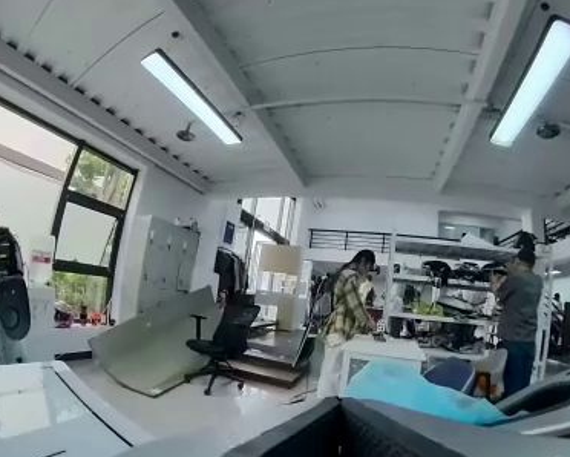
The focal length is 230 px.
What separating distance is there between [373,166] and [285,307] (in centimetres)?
327.7

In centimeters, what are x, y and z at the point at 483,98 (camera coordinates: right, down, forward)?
(138.0, -107.0, 129.5)

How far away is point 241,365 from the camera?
2.59 meters

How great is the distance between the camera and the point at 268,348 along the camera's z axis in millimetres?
3128

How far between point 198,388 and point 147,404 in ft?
1.88

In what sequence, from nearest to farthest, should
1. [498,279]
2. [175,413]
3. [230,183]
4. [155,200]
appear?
[175,413], [498,279], [155,200], [230,183]

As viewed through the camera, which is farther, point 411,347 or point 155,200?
point 155,200

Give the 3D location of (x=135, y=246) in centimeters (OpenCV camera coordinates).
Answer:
(-192.7, 15.3, 287.3)

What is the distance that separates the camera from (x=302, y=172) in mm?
3360

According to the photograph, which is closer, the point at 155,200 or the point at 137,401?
the point at 137,401

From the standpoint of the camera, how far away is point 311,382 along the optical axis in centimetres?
238.5

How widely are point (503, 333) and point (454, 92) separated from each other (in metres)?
2.14

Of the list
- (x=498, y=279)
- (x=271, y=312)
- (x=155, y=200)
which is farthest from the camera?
(x=271, y=312)

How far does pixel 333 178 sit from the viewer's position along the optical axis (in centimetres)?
340.6

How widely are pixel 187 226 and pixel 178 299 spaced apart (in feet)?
3.49

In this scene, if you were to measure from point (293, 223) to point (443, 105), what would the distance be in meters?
4.48

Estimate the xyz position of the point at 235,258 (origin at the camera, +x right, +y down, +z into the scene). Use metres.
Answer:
(-0.961, 0.552, 4.497)

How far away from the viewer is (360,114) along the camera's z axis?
7.077ft

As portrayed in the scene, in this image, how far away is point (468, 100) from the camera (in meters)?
1.38

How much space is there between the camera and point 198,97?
184.4 cm

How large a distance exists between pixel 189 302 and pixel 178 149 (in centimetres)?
217.8

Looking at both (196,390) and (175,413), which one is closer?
(175,413)

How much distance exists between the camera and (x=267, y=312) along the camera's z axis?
488.6cm
